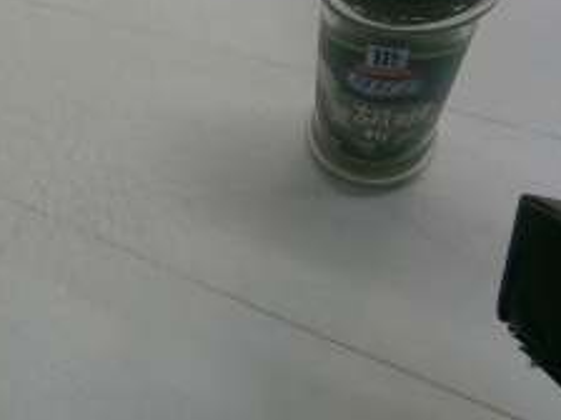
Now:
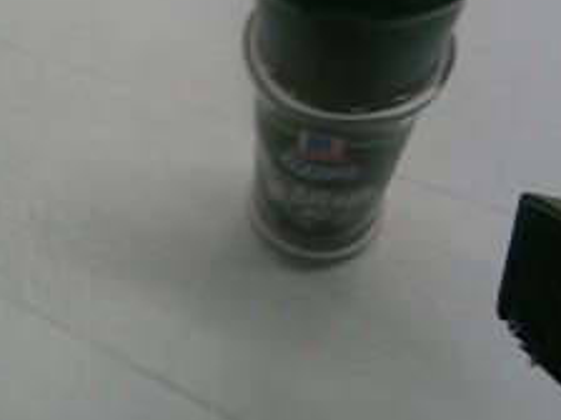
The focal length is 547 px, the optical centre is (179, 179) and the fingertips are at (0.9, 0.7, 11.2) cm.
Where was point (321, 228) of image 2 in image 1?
[382, 150]
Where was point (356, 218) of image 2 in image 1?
[415, 138]
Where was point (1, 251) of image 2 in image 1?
[76, 194]
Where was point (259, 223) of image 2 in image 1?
[318, 155]
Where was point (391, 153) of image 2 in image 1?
[452, 66]
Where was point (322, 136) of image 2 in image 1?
[388, 49]
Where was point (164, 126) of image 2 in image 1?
[221, 75]
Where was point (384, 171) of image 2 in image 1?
[443, 85]
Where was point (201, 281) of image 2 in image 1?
[265, 210]
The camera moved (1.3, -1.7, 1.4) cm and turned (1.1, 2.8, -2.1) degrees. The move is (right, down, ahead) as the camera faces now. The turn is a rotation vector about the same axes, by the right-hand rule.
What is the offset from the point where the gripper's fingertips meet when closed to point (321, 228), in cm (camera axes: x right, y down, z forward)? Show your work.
In image 1: (382, 150)
Lens distortion: small
With the camera's turn undone = (382, 150) rotated by (-1.1, -2.8, 2.1) degrees = (353, 168)
Parallax in y = 168 − 228 = -60 px
Pixels from centre = 168 − 179 = -11 px
Depth = (focal length × move down − pixels from centre × move ahead) / parallax = (547 × (-1.7) − (-11) × 1.4) / (-60) = (-929.9 − (-15.4)) / (-60) = -914.5 / (-60) = 15.2 cm
Right of the camera = (x − centre x) × depth / focal length = (321 − 179) × 15.2 / 547 = 3.9 cm
Down from the camera = (y − centre y) × depth / focal length = (228 − 179) × 15.2 / 547 = 1.4 cm
Offset = (right, down, depth) − fingertips = (3.9, 1.4, 15.2) − (0.9, 0.7, 11.2) = (3.0, 0.7, 4.0) cm
Between the fingers? no
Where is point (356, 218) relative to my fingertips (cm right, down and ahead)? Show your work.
In image 1: (415, 138)
Lens distortion: small
With the camera's turn undone = (415, 138) rotated by (-1.1, -2.8, 2.1) degrees = (385, 157)
Parallax in y = 157 − 218 = -61 px
Pixels from centre = 157 − 179 = -22 px
Depth = (focal length × move down − pixels from centre × move ahead) / parallax = (547 × (-1.7) − (-22) × 1.4) / (-61) = (-929.9 − (-30.8)) / (-61) = -899.1 / (-61) = 14.7 cm
Right of the camera = (x − centre x) × depth / focal length = (356 − 179) × 14.7 / 547 = 4.8 cm
Down from the camera = (y − centre y) × depth / focal length = (218 − 179) × 14.7 / 547 = 1.0 cm
Offset = (right, down, depth) − fingertips = (4.8, 1.0, 14.7) − (0.9, 0.7, 11.2) = (3.9, 0.3, 3.5) cm
Between the fingers? no
